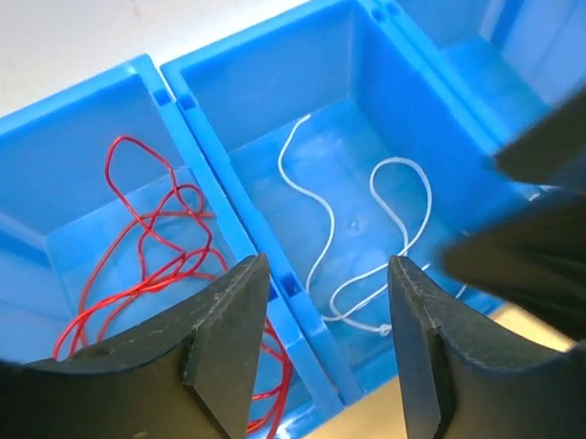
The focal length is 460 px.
Query: Hey, is the blue bin at (43, 217) within 50 cm of your fingertips right now? Yes or no?
Result: yes
